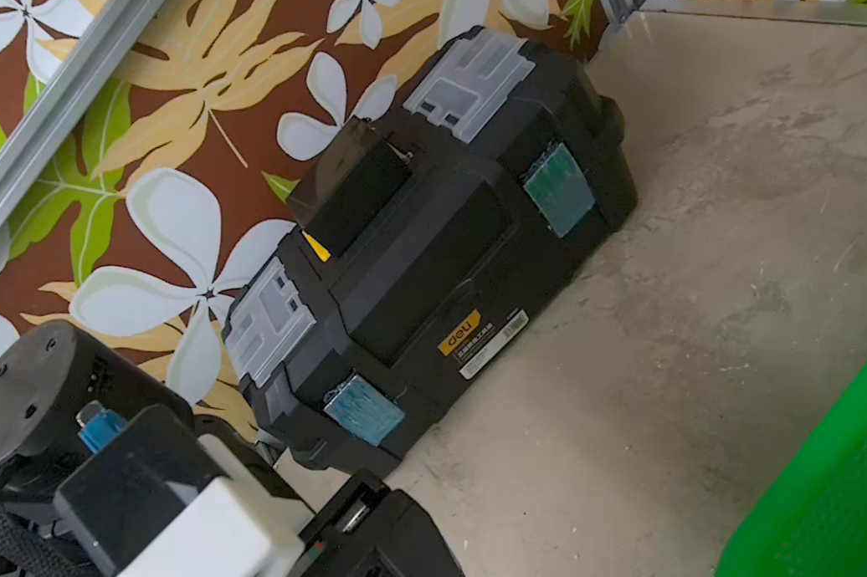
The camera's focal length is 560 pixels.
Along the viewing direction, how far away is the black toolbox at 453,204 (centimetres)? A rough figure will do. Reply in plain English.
Measured from the camera, the black toolbox at 453,204 is 47 cm away.
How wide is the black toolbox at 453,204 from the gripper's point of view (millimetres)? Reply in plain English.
The real-world width of the black toolbox at 453,204 is close to 249 mm.
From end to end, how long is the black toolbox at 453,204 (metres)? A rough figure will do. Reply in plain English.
The estimate for the length of the black toolbox at 453,204 is 0.39 m.
